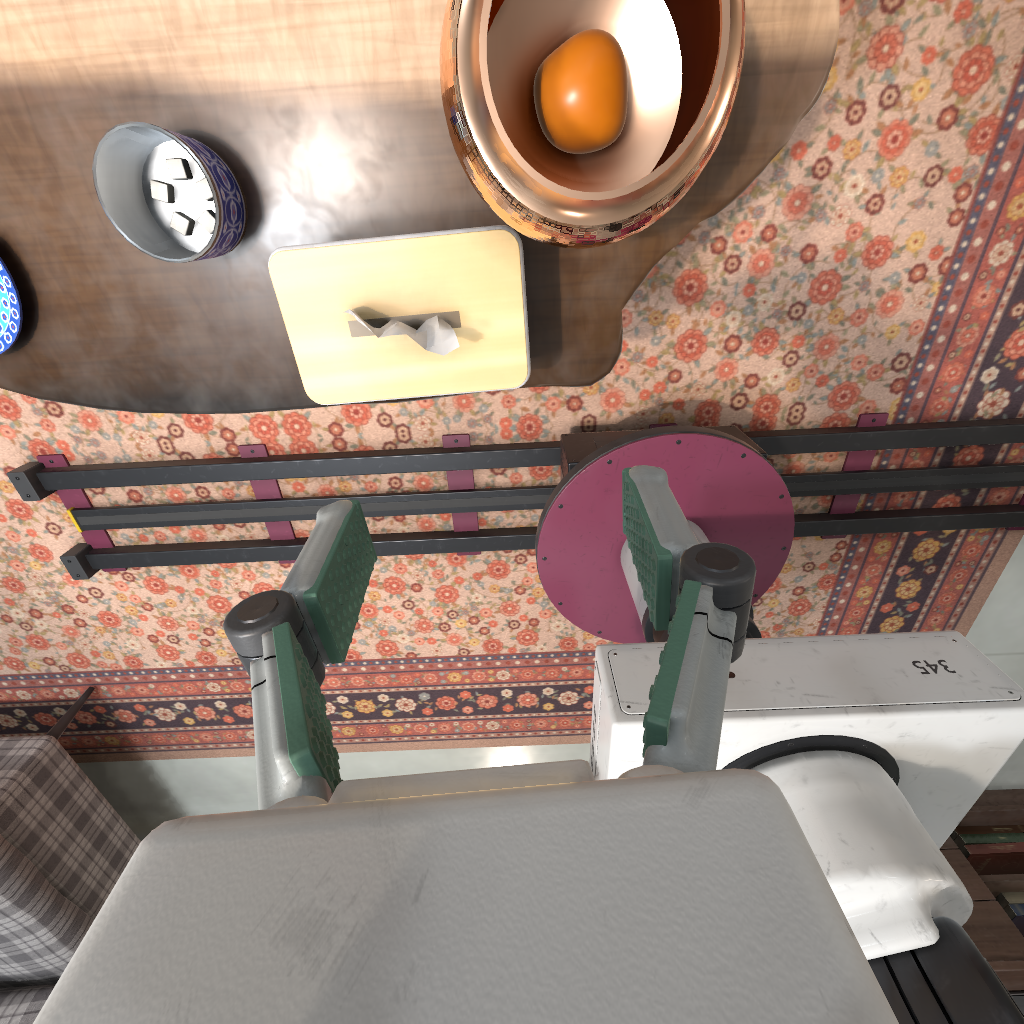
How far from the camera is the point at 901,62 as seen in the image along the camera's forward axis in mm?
752

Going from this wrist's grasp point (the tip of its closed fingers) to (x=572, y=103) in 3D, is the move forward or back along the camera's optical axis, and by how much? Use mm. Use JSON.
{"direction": "forward", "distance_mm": 162}

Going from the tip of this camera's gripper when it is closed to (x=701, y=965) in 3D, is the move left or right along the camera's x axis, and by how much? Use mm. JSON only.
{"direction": "right", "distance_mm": 22}

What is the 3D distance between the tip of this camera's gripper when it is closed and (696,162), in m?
0.28

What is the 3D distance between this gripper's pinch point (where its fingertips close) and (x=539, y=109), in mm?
335

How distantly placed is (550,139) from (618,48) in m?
0.06

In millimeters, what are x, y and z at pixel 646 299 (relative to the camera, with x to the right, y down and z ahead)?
(255, -402, 920)

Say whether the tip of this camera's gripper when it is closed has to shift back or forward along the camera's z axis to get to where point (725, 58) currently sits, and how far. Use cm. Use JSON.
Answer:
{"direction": "forward", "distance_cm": 10.1}

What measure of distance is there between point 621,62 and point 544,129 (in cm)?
6.0

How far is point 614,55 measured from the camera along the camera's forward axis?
12.37 inches

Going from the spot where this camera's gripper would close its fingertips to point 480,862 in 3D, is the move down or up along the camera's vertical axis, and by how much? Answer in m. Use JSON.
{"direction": "down", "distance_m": 0.032}

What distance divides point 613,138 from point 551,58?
62 mm

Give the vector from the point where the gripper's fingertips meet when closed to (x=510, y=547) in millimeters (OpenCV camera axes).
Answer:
(2, 80, 1001)

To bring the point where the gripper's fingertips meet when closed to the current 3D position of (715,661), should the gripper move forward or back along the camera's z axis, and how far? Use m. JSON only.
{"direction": "back", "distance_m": 0.064}

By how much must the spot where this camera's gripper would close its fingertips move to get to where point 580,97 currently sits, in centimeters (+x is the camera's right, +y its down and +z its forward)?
(5.1, -27.6, 15.9)

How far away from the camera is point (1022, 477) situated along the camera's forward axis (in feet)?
3.58

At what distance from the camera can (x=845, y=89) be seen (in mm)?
768

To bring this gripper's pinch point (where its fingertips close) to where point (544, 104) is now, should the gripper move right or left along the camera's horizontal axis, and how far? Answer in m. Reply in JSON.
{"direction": "right", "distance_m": 0.028}

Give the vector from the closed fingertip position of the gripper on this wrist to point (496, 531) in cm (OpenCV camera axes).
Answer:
(-3.1, 4.2, 100.2)

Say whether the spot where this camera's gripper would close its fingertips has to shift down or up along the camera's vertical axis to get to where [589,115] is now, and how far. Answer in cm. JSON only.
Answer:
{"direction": "up", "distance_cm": 27.0}
